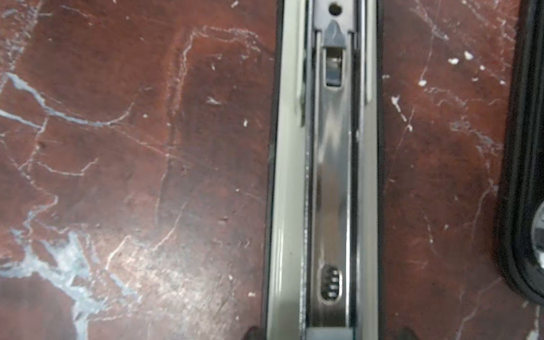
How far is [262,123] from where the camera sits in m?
0.12

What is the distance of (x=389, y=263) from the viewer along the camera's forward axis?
0.11 m

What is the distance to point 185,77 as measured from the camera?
4.88 inches

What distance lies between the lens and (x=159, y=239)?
122 millimetres

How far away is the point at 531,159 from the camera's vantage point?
3.98 inches

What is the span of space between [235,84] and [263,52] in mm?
15

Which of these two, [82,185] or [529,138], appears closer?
[529,138]

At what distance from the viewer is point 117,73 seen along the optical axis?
12.7cm

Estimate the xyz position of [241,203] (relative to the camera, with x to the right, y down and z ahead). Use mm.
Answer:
(-10, 11, 120)

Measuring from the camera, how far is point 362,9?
8.8 cm

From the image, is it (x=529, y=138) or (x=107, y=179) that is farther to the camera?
(x=107, y=179)

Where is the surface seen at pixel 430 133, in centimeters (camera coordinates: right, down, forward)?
(5.8, -1.2, 11.3)

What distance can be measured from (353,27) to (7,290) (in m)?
0.14

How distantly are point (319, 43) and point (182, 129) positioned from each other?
0.06 metres

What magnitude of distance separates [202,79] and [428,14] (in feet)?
0.29

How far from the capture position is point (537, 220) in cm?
9.8

